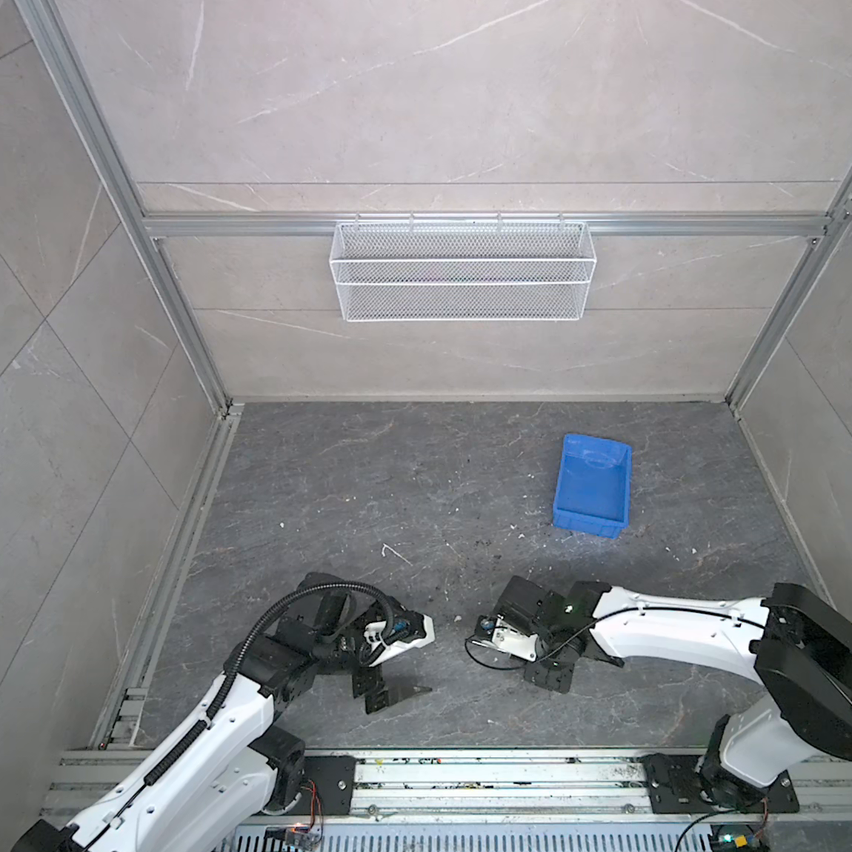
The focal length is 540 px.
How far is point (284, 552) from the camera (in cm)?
99.0
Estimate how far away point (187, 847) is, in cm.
51.4
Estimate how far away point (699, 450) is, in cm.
115.4
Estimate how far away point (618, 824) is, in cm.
73.0
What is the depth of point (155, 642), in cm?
90.2
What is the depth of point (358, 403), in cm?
122.9
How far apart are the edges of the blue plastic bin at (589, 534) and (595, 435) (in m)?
0.218
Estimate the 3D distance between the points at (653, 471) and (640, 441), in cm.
8.3
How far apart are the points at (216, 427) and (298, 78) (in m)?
0.750
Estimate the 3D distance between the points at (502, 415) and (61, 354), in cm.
80.6
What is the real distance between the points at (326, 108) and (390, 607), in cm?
73.8
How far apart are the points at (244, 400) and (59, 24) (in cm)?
70.2
